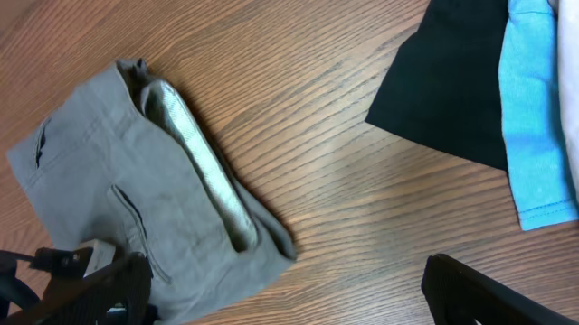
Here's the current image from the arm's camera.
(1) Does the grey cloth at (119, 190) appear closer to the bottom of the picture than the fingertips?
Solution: No
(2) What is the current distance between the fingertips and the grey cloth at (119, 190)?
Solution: Roughly 30.4 cm
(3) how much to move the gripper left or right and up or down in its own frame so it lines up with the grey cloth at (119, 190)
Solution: Left 19.1 cm, then down 9.6 cm
